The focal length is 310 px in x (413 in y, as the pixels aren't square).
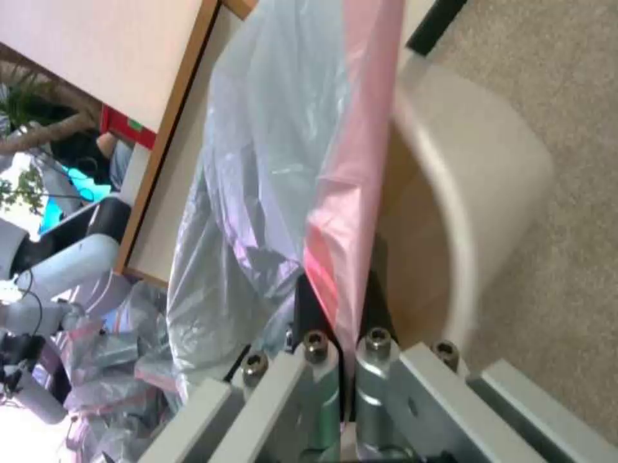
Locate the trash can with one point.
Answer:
(470, 181)

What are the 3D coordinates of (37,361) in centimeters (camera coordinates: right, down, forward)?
(-137.4, 48.6, 154.1)

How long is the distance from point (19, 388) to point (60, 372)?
0.231 meters

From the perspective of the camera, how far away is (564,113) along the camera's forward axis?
433 mm

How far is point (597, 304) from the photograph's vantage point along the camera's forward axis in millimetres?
352

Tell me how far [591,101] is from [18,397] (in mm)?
2134

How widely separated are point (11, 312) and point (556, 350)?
160.2 cm

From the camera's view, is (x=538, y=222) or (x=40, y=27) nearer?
(x=538, y=222)

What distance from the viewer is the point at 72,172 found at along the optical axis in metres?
1.616

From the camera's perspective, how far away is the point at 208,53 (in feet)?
1.077

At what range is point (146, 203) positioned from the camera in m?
0.421

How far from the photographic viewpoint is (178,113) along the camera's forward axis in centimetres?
35.0

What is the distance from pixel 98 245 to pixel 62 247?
7.81 inches

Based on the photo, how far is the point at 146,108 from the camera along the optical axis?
0.700 metres

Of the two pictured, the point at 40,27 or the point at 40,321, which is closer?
the point at 40,27

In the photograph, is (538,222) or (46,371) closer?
(538,222)

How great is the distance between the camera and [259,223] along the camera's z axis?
0.161 metres

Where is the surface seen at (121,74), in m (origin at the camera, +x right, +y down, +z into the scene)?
(-0.400, -0.250, 0.651)
